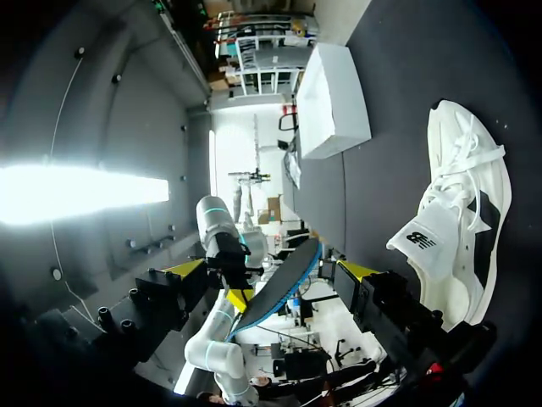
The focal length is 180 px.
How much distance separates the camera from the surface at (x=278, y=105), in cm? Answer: 460.5 cm
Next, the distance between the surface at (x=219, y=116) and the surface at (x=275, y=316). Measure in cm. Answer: 605.4 cm
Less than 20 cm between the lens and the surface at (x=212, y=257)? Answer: No
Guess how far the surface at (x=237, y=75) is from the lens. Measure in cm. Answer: 362.1 cm
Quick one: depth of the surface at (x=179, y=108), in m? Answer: 3.982 m
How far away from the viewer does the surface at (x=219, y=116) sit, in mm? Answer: 4596 mm
